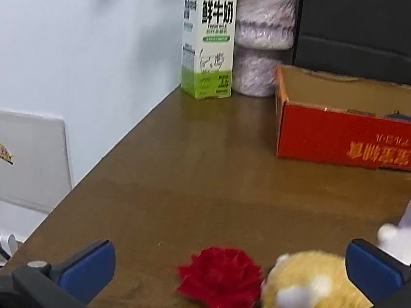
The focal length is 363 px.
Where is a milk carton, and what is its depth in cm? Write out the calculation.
Location: (209, 31)
Edges: (182, 32), (234, 34)
Apparent span = √((234 − 182)² + (34 − 32)²) = 52 px
Real span ≈ 9.1 cm
Depth = focal length × real span / apparent span = 363 × 9.1 / 52 = 63.5 cm
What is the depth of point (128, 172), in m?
0.385
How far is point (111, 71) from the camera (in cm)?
81.5
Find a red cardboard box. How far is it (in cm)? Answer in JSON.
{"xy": [387, 148], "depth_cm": 41.8}
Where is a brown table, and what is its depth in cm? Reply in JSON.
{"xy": [184, 179], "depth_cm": 38.1}
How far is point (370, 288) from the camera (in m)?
0.113
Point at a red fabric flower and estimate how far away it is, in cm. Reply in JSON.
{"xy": [221, 278], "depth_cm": 21.2}
